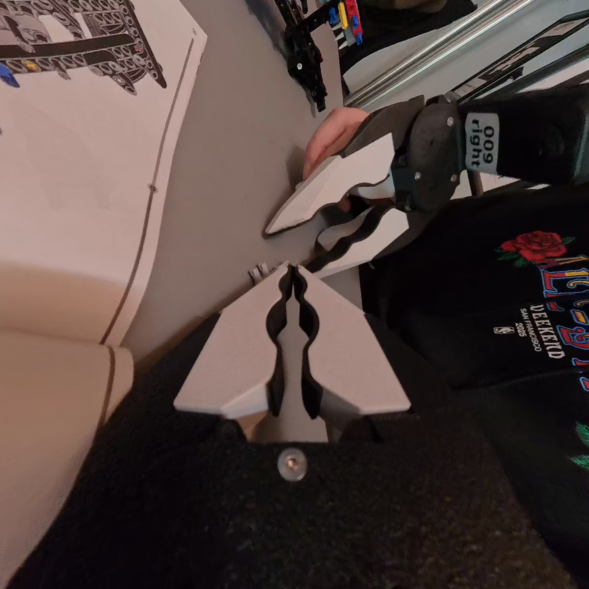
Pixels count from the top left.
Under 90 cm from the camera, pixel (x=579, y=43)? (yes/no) No
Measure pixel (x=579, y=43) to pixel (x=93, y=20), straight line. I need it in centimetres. 391.8
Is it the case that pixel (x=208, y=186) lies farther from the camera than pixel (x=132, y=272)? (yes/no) Yes
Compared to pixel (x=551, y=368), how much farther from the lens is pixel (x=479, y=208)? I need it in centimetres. 11.9
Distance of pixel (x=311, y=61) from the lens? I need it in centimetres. 24.2
